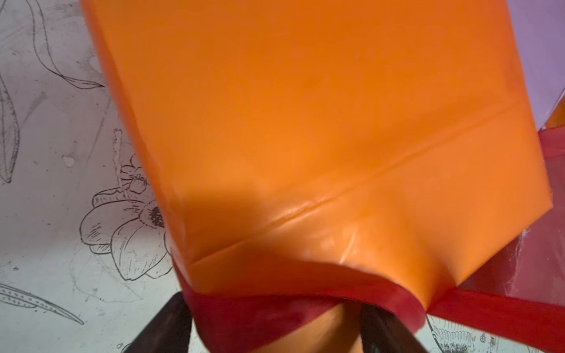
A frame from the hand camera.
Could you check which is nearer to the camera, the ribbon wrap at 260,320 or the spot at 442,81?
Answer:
The ribbon wrap at 260,320
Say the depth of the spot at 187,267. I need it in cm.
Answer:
Approx. 7.6 cm
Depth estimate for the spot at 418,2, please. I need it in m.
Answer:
Approx. 0.101 m
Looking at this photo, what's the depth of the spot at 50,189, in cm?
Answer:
Approx. 15.6 cm
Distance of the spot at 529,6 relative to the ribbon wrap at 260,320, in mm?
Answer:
Approx. 238 mm
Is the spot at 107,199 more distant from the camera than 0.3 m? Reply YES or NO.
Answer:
NO
